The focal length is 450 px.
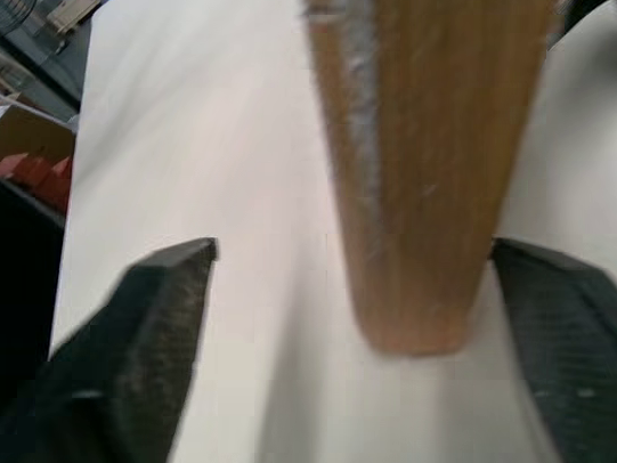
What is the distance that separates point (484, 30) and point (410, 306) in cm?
5.9

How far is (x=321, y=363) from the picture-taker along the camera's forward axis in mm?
137

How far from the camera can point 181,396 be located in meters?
0.082

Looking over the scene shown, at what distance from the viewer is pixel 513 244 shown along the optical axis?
86mm

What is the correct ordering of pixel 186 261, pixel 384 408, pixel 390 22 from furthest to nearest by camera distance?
pixel 384 408, pixel 186 261, pixel 390 22

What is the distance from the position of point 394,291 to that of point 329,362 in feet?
0.165

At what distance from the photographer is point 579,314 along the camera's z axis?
6.7 centimetres

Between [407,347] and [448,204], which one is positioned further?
[407,347]

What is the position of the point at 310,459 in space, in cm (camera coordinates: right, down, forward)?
(0.1, 6.2, 12.4)

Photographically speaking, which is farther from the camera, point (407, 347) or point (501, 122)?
point (407, 347)

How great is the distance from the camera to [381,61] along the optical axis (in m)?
0.064

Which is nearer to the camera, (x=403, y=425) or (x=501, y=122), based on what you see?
(x=501, y=122)

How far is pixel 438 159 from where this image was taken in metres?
0.073

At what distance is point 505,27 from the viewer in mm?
61

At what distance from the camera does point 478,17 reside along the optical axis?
0.060m

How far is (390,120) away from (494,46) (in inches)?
0.70

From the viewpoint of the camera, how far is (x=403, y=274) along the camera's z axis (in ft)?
0.293

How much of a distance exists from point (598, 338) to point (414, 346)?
50mm

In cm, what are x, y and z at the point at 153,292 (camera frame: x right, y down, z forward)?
(-2.3, 0.9, 6.9)

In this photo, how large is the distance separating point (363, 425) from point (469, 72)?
94mm

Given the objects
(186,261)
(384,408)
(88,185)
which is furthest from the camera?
(88,185)

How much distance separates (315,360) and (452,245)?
73 mm

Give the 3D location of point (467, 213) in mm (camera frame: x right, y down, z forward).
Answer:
(27, -3, 76)
